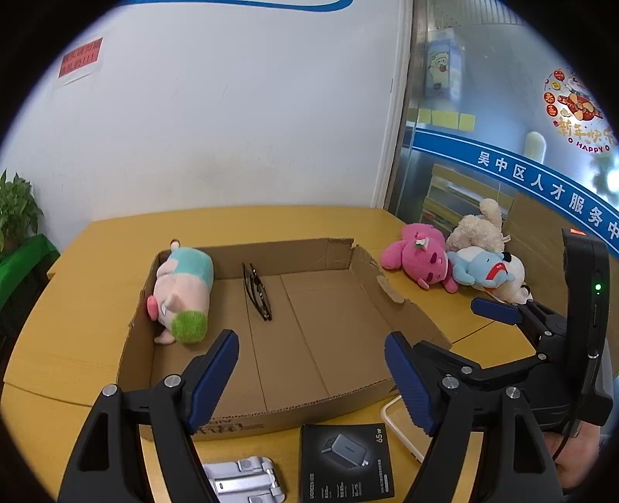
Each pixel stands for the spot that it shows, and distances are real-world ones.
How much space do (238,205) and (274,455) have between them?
86.0cm

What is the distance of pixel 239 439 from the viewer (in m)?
0.227

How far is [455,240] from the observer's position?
2.157 feet

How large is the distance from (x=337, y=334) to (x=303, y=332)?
5.7 centimetres

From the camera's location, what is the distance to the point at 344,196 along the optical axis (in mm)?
1032

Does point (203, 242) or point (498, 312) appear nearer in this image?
point (498, 312)

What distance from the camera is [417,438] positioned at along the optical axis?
24.1 cm

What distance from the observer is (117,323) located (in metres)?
0.328

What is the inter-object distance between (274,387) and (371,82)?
1095 mm

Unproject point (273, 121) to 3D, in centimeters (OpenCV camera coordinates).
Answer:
(-13.8, -54.3, 75.4)

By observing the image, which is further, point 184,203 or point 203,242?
point 184,203

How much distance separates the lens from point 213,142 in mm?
726

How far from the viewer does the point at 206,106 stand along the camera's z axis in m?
0.638

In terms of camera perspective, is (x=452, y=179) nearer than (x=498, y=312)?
No

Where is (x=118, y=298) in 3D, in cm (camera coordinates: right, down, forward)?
(-40.3, 6.2, 37.9)

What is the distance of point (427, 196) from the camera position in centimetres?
92.3

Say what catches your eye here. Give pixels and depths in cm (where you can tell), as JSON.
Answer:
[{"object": "black charger box", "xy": [346, 462], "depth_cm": 18.6}, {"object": "shallow cardboard box", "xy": [332, 255], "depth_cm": 54.7}, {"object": "silver stand", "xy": [245, 480]}, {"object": "pink-and-teal plush", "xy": [183, 291], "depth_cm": 31.1}]

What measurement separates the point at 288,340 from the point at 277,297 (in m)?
0.107
